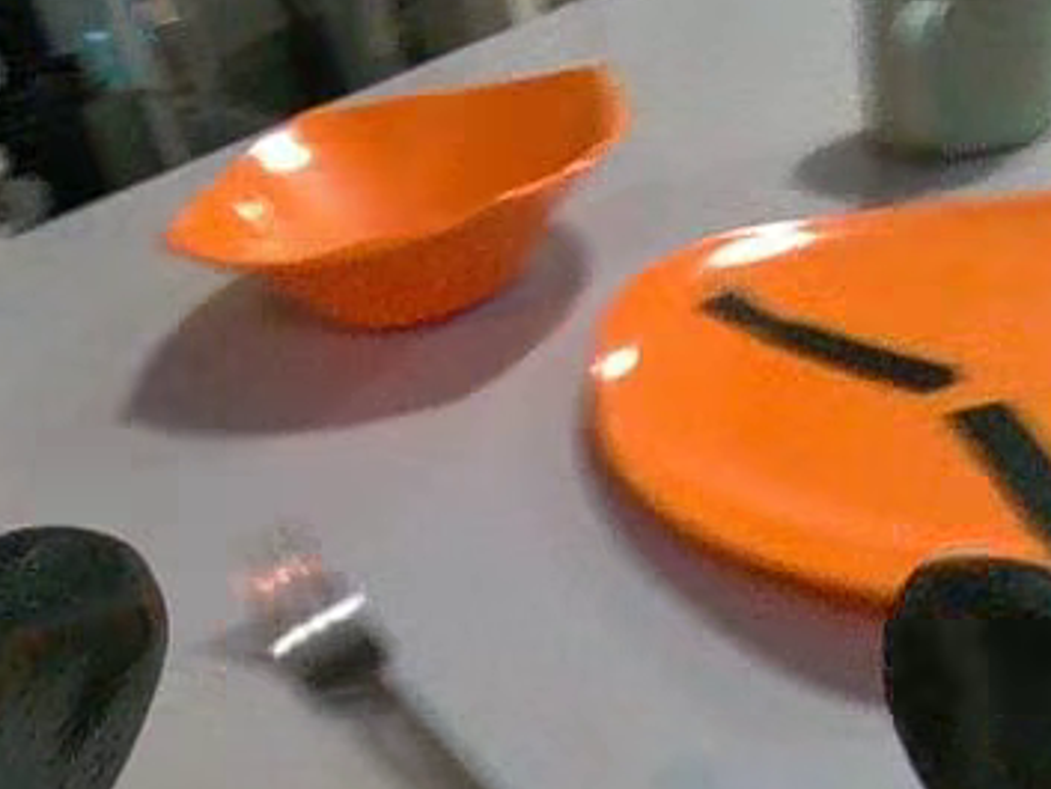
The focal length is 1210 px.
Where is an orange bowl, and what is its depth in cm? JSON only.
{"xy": [388, 209], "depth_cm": 55.6}
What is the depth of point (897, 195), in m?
0.471
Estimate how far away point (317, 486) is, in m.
0.398
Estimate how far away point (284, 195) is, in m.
0.545
